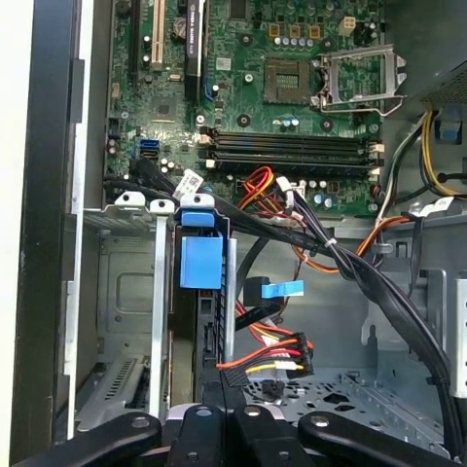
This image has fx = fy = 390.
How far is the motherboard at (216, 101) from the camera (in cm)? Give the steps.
Real span ≈ 23.4 cm
Endpoints: (109, 97), (376, 108)
Span in the image = √((376 − 109)² + (108 − 97)²) = 267 px
Depth = focal length × real span ÷ span in the image = 390 × 23.4 ÷ 267 = 34.2 cm
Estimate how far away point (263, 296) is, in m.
0.180
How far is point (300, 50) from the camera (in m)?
0.347
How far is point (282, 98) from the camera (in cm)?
34.4
